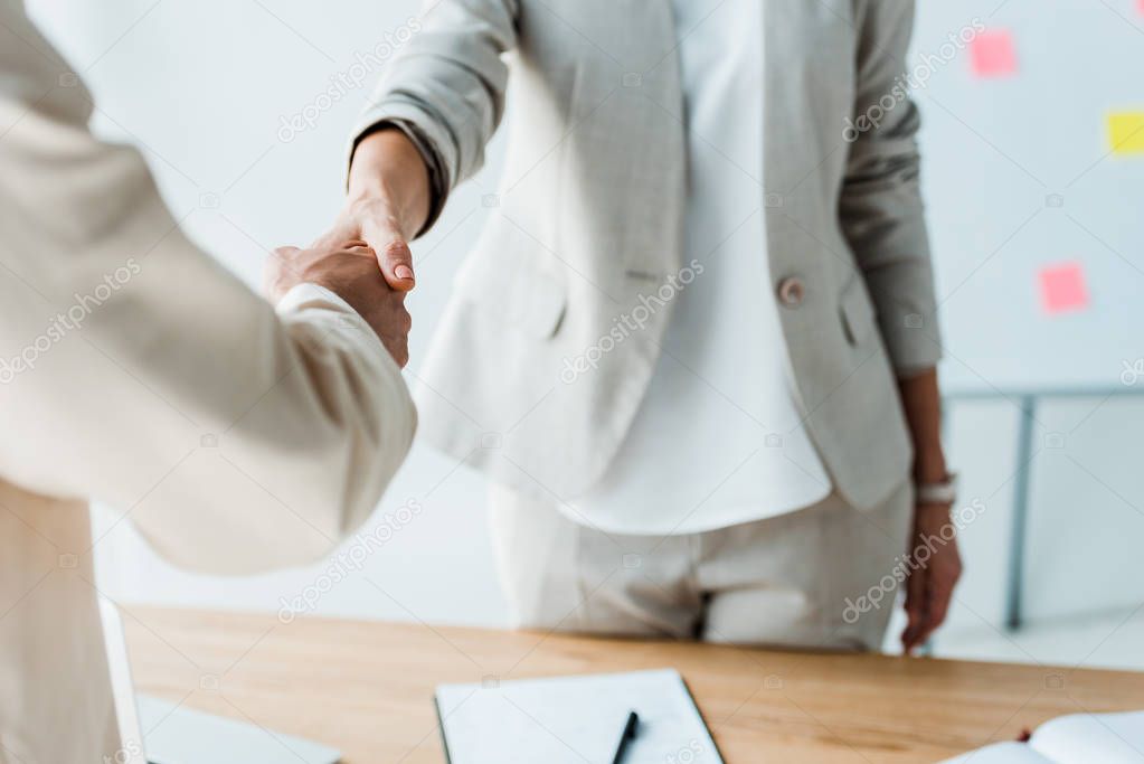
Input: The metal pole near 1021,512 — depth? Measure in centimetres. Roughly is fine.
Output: Approx. 276 centimetres.
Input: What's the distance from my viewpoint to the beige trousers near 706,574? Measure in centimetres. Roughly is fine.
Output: Approx. 138 centimetres.
